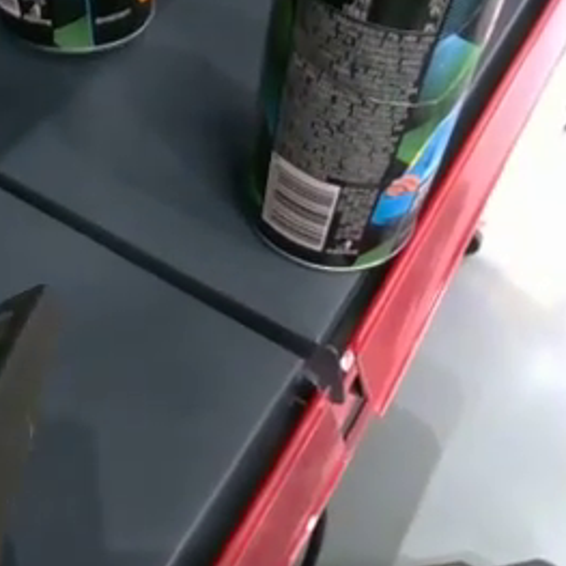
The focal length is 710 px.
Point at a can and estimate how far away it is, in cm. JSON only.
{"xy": [384, 9], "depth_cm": 17.6}
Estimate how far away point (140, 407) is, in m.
0.219
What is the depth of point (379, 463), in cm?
121.2
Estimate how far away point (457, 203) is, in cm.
29.4
